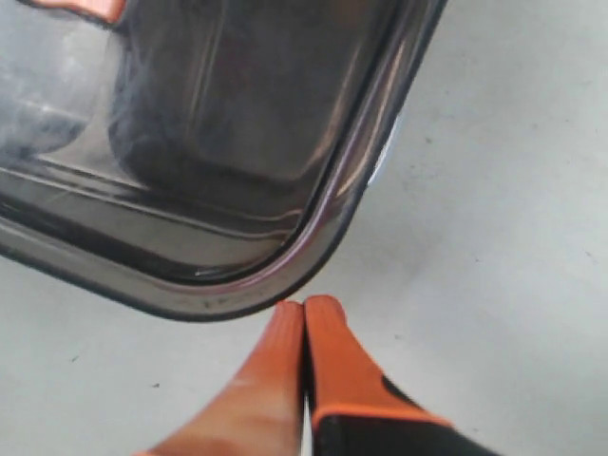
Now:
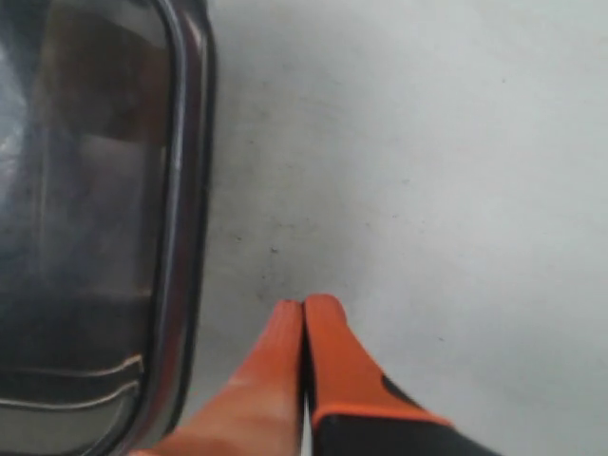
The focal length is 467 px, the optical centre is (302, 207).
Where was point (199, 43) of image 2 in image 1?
out of view
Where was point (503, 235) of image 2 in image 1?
out of view
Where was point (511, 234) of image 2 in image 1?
out of view
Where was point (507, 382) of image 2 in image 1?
out of view
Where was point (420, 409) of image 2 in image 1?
on the gripper
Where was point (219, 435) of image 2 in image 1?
on the gripper
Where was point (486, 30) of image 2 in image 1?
out of view
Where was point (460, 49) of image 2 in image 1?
out of view
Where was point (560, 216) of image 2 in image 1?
out of view
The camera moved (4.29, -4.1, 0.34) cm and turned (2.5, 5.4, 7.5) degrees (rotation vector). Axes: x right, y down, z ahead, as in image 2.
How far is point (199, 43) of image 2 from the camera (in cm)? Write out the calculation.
In image 1: out of view, so can't triangulate
Depth: about 17.6 cm
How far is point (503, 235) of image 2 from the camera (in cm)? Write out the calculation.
In image 1: out of view, so can't triangulate
Depth: about 18.5 cm
